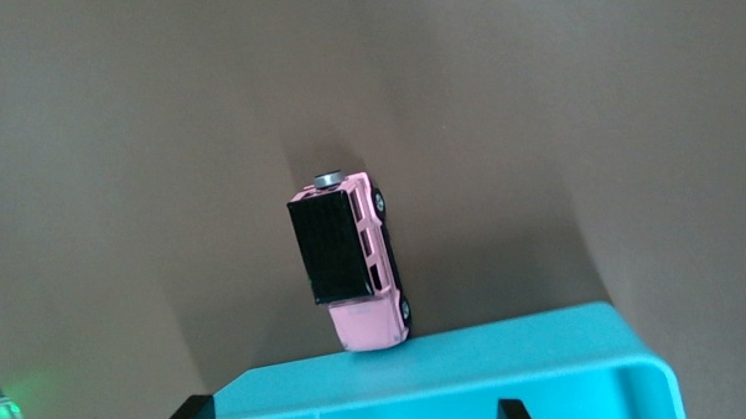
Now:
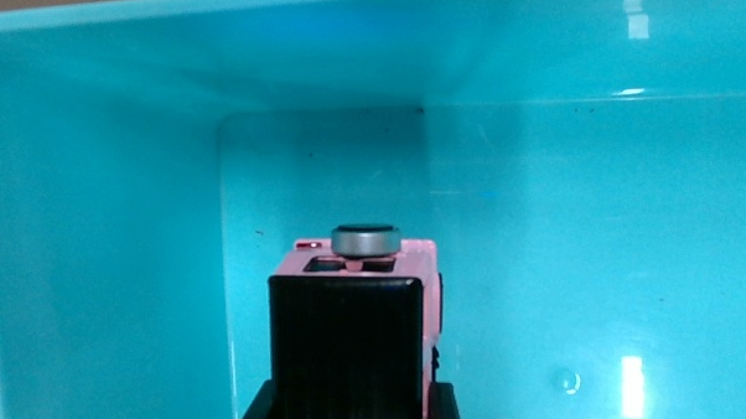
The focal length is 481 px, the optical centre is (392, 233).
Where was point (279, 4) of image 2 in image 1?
[262, 416]
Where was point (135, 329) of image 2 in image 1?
out of view
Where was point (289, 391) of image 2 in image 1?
moved
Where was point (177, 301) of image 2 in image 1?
out of view
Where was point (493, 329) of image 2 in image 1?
out of view
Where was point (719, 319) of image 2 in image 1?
out of view
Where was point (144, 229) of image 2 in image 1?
out of view
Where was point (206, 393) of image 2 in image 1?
out of view
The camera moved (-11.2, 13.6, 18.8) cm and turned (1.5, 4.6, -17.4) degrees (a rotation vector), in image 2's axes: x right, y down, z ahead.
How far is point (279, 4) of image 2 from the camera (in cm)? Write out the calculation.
In image 1: (262, 416)
Lens distortion: small
Without the rotation = (262, 416) rotated by (-1.5, -4.6, 17.4) degrees = (165, 381)
Shift in y = 381 - 4 = 377 px
Pixels from centre = 381 - 233 = 148 px
Depth = (focal length * move down - pixels from centre * move ahead) / shift = (481 * 13.6 - 148 * 18.8) / 377 = (6541.6 - 2782.4) / 377 = 3759.2 / 377 = 10.0 cm
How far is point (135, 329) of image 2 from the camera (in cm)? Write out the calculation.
In image 1: out of view, so can't triangulate
Depth ~ 16.7 cm
